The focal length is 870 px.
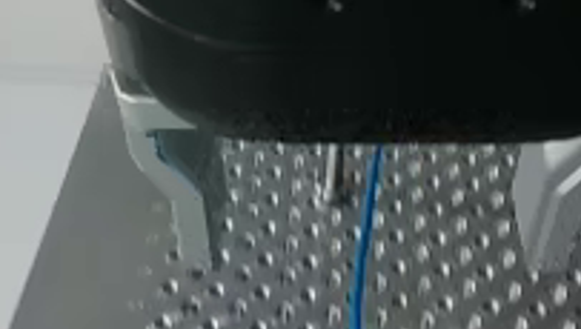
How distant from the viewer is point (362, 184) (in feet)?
1.431

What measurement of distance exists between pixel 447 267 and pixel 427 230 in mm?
24

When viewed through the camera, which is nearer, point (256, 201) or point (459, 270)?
point (459, 270)

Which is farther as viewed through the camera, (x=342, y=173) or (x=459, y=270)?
(x=342, y=173)

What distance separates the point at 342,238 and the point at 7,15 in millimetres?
1296

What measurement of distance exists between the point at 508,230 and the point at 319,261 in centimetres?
9.5

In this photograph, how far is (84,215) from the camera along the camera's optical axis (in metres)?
0.413

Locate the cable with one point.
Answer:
(356, 321)

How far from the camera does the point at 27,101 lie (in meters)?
1.588

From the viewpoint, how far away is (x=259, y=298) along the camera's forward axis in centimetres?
38.2

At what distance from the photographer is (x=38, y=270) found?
1.265 feet

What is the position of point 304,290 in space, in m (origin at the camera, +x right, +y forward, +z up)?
(0.006, 0.382, -0.056)

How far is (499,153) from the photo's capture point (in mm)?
460

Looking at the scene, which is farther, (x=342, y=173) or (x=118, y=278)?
(x=342, y=173)

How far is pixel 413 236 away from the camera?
40.9 centimetres

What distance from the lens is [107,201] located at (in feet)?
1.380

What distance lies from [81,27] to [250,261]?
49.49 inches

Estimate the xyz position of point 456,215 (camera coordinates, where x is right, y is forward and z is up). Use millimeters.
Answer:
(81, 421, -25)
